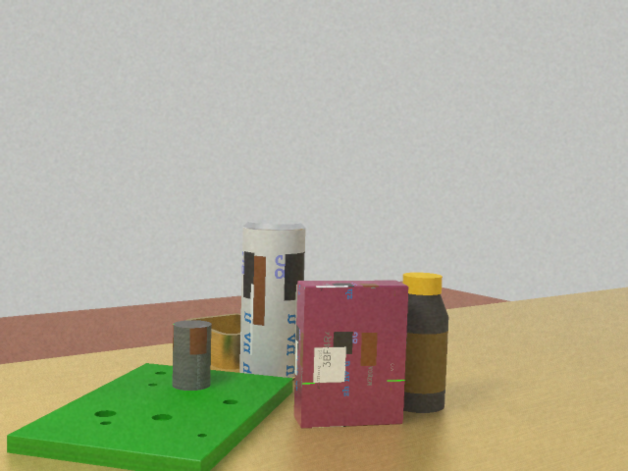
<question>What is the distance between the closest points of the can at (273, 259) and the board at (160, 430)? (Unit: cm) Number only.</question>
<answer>1</answer>
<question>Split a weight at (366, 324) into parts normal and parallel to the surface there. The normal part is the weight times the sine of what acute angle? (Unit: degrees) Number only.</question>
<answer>0</answer>
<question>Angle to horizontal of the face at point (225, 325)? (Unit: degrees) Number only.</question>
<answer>90</answer>
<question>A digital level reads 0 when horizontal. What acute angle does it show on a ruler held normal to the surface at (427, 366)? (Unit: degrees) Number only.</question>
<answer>0</answer>
